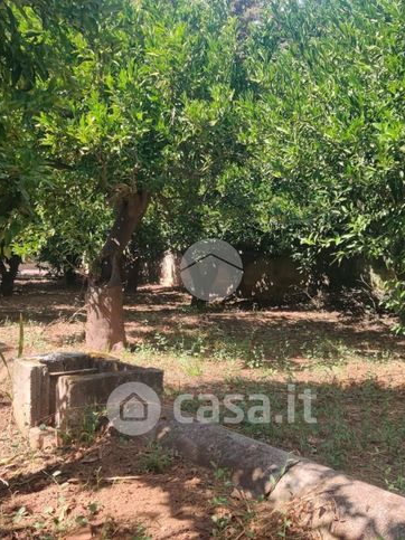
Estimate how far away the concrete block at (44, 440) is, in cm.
411.3
